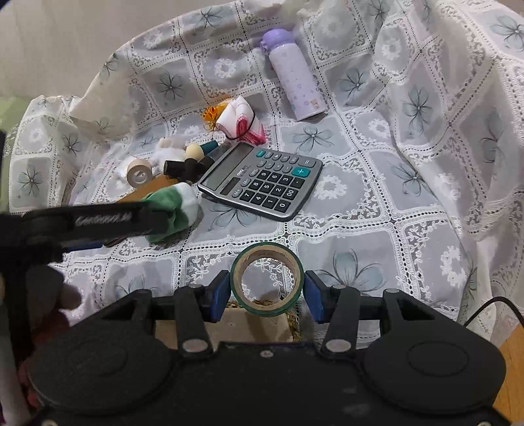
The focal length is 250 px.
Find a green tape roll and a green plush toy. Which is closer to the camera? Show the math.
Green tape roll: pixel (273, 250), depth ≈ 14.5 cm
Green plush toy: pixel (177, 199), depth ≈ 26.4 cm
Depths: 14.5 < 26.4
Closer to the camera: green tape roll
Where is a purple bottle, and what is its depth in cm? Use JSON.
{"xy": [290, 65], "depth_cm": 38.0}
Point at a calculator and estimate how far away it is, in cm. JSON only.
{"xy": [270, 183], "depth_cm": 31.4}
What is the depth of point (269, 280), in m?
0.24
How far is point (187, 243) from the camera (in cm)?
28.2
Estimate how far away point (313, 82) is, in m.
0.39
